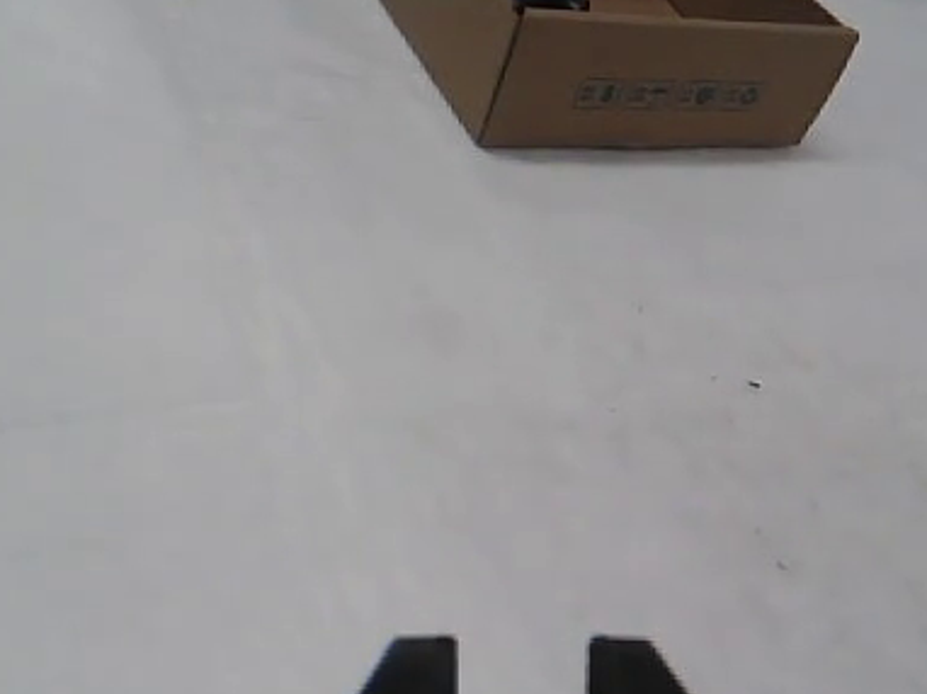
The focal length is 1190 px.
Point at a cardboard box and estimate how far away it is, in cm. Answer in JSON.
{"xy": [702, 47], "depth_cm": 41.4}
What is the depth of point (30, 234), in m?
0.313
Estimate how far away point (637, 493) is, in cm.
31.3
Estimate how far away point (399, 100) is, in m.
0.415
